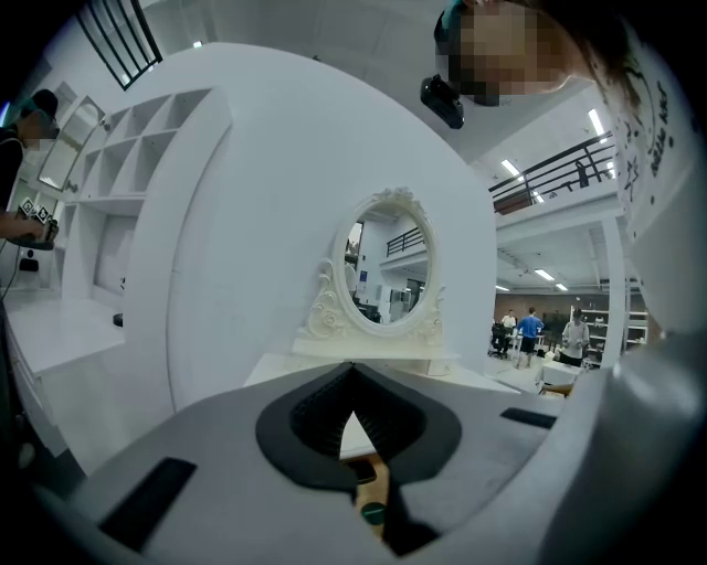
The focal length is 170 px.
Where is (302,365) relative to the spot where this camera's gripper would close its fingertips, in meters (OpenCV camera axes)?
(-0.174, 0.223, 0.399)

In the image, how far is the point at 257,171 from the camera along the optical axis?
0.635 metres

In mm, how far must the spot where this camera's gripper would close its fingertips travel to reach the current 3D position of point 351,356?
483

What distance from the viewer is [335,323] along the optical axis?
2.141ft

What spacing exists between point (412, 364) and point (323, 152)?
1.118 metres

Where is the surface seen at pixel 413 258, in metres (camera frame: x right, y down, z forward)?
(0.313, -0.123, 0.816)

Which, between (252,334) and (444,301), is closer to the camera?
(252,334)

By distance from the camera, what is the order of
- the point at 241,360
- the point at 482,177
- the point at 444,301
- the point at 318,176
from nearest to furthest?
the point at 241,360 < the point at 318,176 < the point at 444,301 < the point at 482,177

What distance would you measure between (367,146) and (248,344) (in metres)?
1.152

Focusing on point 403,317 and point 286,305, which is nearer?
point 286,305

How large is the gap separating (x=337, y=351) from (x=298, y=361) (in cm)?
13.9

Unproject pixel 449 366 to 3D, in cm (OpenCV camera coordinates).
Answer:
(43.4, 37.8, 64.1)

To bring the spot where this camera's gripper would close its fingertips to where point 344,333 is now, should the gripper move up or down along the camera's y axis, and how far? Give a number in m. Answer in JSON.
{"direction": "down", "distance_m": 0.158}

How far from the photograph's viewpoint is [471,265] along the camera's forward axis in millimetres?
916

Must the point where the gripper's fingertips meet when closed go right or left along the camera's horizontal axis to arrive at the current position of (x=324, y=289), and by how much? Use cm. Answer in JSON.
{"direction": "left", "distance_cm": 11.9}

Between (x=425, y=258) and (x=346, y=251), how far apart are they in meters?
0.432

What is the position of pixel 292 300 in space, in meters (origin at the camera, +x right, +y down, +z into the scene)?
(-0.246, 0.074, 0.663)

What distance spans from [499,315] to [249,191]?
677.3 cm

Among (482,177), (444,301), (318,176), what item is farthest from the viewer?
(482,177)

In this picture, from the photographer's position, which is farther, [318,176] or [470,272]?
[470,272]

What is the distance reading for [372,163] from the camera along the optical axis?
77.1 centimetres

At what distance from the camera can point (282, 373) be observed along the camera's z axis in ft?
1.626

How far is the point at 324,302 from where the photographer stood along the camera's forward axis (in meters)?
0.654

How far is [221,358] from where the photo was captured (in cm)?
57.9

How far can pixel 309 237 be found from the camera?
2.253 ft

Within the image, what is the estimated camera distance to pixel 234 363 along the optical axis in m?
0.592

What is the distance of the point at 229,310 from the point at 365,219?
71.4 centimetres
